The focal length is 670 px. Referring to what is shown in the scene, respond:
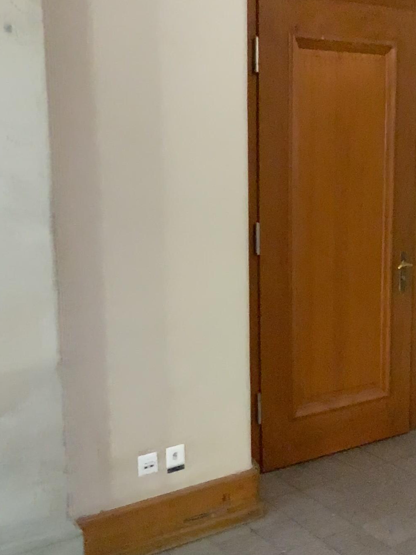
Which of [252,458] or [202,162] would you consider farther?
[252,458]

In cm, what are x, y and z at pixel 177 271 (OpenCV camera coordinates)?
(-13, -2, 275)

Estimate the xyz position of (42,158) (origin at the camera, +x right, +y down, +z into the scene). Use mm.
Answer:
(-590, -423, 2378)

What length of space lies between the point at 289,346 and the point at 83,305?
132 centimetres

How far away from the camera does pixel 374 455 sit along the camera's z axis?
145 inches

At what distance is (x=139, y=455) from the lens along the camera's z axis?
9.09 feet

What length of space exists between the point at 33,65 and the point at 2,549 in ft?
5.54

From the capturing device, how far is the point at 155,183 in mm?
2657

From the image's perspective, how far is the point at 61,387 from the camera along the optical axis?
8.17 feet

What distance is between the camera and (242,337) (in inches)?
116

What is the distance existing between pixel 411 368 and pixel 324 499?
110 centimetres

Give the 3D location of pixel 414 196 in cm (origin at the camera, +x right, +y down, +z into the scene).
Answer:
(115, -45, 374)

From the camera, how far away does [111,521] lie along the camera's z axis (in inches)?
107

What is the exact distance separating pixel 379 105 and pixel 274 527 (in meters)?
2.21

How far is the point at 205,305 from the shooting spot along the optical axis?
2838 mm

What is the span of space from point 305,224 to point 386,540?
1.52 metres

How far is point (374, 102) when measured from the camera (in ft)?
11.8

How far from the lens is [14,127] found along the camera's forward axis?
223 cm

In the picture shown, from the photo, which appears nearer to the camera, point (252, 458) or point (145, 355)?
point (145, 355)

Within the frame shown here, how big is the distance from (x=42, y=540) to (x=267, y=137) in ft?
6.70
